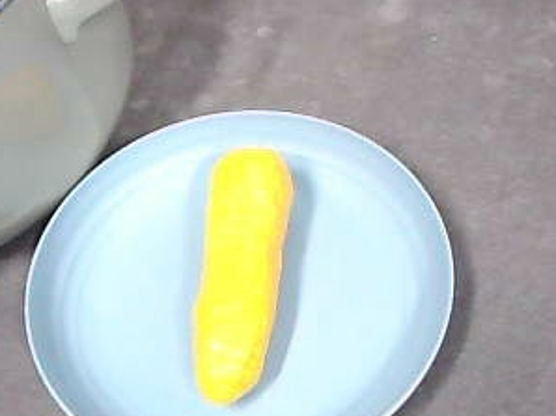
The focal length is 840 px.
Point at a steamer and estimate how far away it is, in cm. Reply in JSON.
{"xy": [25, 101], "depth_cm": 37.7}
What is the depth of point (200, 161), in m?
0.442
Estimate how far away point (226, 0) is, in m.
0.514
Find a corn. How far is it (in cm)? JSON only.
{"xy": [245, 273], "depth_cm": 37.5}
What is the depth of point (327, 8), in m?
0.494
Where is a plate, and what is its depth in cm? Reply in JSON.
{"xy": [118, 306], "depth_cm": 41.6}
